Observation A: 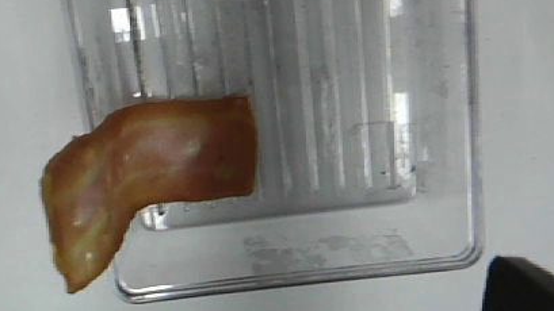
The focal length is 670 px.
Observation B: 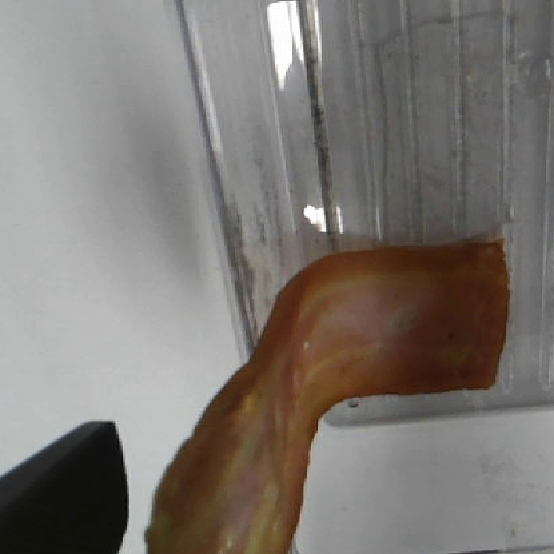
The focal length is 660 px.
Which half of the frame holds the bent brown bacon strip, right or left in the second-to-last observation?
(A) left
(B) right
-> A
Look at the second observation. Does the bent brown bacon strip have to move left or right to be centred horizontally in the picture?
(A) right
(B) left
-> B
